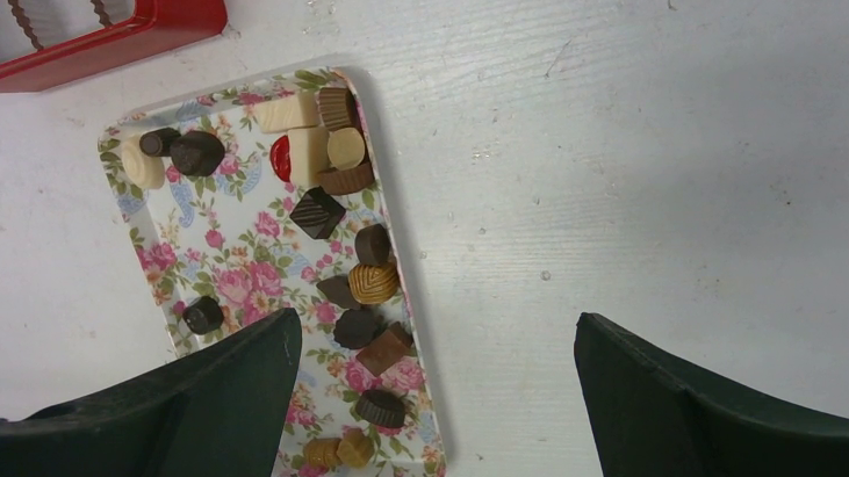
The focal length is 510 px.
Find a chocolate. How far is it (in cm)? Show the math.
Location: (318, 211)
Opposite edges: (300, 199), (334, 228)
Size in the image = sqrt((334 - 300)**2 + (228 - 199)**2) = 45 px
True size ~ 2.7 cm
Depth = focal length * true size / size in the image = 510 * 2.7 / 45 = 30.6 cm
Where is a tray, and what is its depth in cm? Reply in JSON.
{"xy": [220, 243], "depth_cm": 36.7}
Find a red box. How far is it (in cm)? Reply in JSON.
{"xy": [178, 16], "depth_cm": 27.6}
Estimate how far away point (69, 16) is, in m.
0.341
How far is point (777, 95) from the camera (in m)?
0.239
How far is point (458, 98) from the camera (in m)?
0.285
